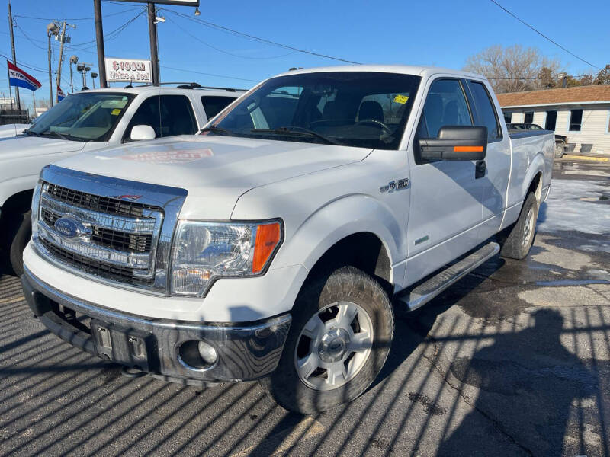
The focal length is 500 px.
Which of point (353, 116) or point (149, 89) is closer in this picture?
point (353, 116)

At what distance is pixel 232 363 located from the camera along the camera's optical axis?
2.22 m

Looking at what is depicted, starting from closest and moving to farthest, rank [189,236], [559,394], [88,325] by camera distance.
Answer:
[189,236], [88,325], [559,394]

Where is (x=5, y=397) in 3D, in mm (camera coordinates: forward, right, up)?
(3020, -1810, -1021)

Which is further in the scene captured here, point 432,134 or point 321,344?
point 432,134

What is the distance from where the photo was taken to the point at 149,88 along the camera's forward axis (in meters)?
5.93

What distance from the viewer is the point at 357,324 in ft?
9.57

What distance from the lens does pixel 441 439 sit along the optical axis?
105 inches

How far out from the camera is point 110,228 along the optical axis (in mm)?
2357

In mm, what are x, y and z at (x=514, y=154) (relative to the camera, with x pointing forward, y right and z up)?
(4988, 2091, 743)

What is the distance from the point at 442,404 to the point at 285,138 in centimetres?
197

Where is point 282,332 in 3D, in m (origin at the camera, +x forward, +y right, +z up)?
(2.30, -0.10, -0.48)

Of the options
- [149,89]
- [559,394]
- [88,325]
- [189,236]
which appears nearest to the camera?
[189,236]

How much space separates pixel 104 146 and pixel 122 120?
0.41 m

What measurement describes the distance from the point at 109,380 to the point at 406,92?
2.78 metres

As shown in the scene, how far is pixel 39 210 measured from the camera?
2.93m

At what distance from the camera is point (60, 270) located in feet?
8.63

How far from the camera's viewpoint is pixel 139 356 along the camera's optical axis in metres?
2.27

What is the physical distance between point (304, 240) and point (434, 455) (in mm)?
1297

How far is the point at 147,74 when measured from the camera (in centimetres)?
1844

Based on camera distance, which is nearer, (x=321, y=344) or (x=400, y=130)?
(x=321, y=344)

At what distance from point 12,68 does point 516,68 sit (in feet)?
206

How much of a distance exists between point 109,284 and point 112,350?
312 millimetres
